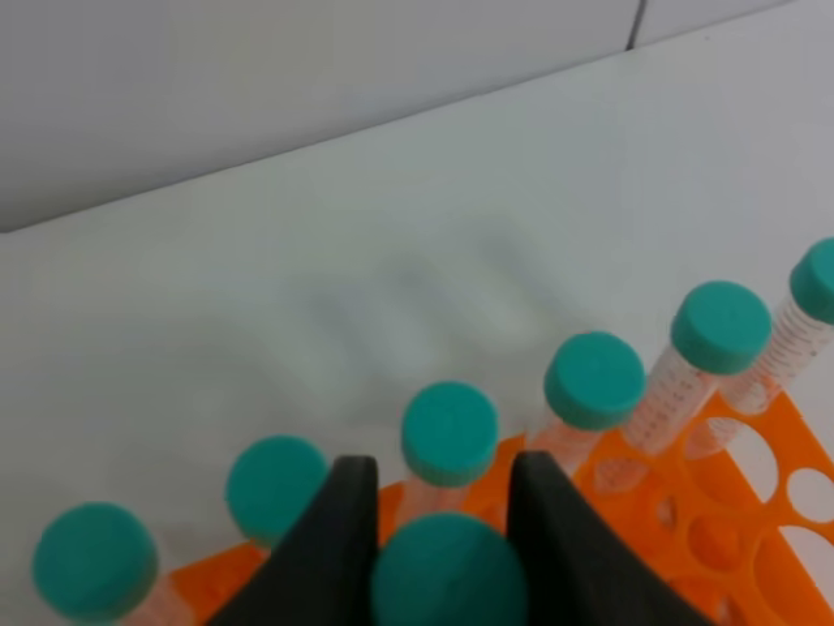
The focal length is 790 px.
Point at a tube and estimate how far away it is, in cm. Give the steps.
Pixel: (450, 574)
Opposite edges: (374, 569), (520, 569)
Size in the image = 520 - 374 = 146 px
True size: about 1.8 cm
Depth = focal length * true size / size in the image = 790 * 1.8 / 146 = 9.7 cm
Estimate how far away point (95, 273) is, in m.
0.362
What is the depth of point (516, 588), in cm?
9.6
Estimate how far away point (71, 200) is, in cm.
38.8
